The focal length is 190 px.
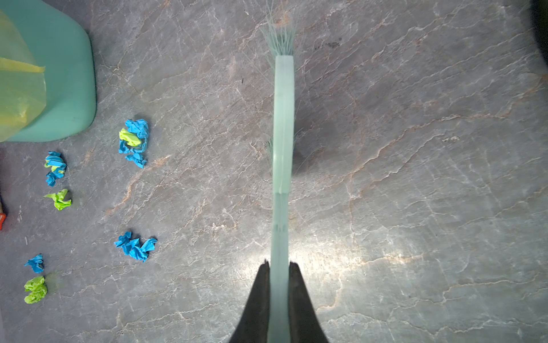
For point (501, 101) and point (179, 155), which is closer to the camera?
point (501, 101)

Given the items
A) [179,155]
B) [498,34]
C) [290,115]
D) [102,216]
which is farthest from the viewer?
[102,216]

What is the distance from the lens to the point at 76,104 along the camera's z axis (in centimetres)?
29.3

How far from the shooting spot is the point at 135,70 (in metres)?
0.293

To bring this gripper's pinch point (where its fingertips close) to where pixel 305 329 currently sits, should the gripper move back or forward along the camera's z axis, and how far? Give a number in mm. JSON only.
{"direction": "back", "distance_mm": 35}

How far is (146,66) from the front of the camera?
286 mm

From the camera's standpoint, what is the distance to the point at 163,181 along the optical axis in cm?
28.0

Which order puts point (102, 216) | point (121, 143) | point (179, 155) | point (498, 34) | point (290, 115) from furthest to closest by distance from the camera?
point (102, 216)
point (121, 143)
point (179, 155)
point (498, 34)
point (290, 115)

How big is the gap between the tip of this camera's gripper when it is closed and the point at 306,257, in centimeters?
13.3

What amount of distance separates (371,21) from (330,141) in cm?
11.5

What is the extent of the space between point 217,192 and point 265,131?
97 millimetres

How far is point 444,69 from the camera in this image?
0.172m

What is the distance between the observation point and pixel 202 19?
253 millimetres

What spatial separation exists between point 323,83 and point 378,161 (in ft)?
0.308

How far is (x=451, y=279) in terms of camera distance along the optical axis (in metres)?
0.173

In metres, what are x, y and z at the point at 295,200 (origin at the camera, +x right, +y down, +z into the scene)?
(0.021, 0.037, 0.217)

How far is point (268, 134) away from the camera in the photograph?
226 mm

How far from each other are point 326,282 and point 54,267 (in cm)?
52.2

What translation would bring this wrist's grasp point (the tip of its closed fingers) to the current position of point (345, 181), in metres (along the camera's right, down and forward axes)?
(0.072, -0.034, 0.106)

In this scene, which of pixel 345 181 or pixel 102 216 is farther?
pixel 102 216

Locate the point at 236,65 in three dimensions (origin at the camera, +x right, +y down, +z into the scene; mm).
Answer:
(-50, -116, 237)

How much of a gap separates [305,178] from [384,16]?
0.167m

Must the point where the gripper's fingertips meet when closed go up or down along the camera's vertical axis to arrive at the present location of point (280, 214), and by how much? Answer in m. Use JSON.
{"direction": "up", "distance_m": 0.027}

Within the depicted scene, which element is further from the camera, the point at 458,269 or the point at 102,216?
the point at 102,216

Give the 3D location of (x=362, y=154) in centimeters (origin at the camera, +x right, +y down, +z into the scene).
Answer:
(8.6, -1.0, 19.4)

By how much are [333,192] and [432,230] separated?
0.093 meters

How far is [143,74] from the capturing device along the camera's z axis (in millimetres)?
288
